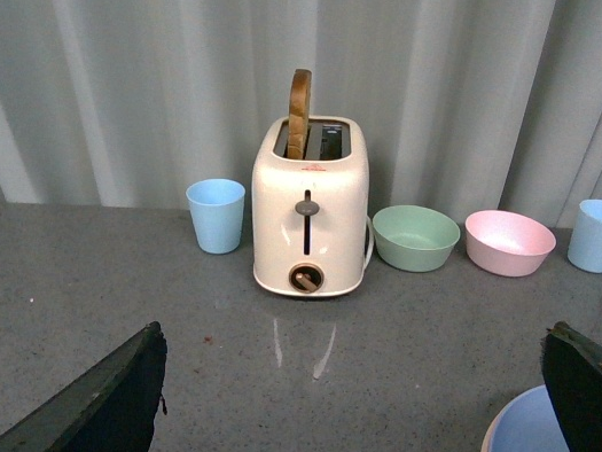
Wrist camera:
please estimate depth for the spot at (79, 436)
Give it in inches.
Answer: 2.6 inches
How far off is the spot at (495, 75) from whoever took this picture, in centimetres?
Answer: 60.3 centimetres
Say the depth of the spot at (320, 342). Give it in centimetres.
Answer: 49.4 centimetres
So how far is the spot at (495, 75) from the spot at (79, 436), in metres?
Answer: 0.652 metres
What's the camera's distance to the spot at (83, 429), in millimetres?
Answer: 67 millimetres
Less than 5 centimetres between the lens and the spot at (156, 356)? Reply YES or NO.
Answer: NO
